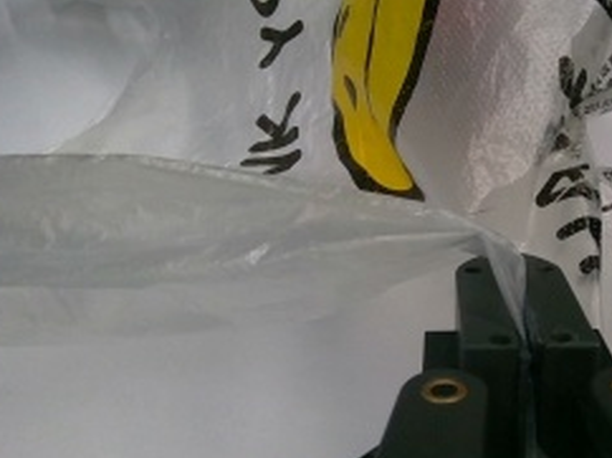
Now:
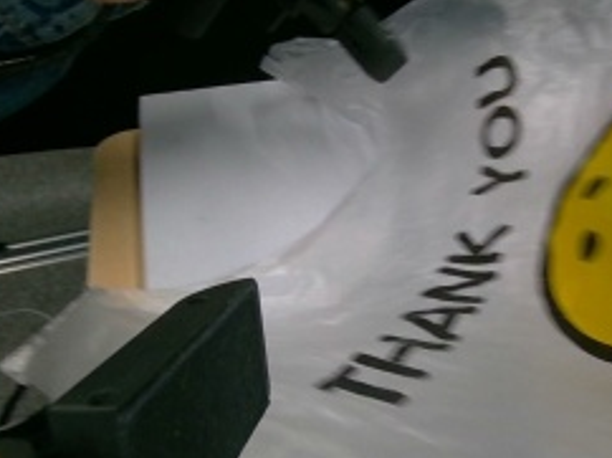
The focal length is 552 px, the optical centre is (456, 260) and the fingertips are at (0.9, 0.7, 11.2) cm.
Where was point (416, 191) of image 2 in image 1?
[204, 78]
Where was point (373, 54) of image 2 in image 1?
out of view
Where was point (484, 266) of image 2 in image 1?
[287, 146]
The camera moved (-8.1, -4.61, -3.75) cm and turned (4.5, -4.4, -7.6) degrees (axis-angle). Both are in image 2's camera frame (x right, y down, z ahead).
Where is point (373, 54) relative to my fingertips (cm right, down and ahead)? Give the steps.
Same point in image 1: out of view, so can't triangulate
Depth ≈ 32.1 cm
Right of the camera = (x - centre x) × depth / focal length = (373 - 456) × 32.1 / 552 = -4.8 cm
Down from the camera = (y - centre y) × depth / focal length = (54 - 260) × 32.1 / 552 = -12.0 cm
Offset = (right, down, depth) - fingertips = (-4.8, -12.0, 32.1) - (0.9, 0.7, 11.2) = (-5.7, -12.7, 20.9) cm
Between the fingers? no
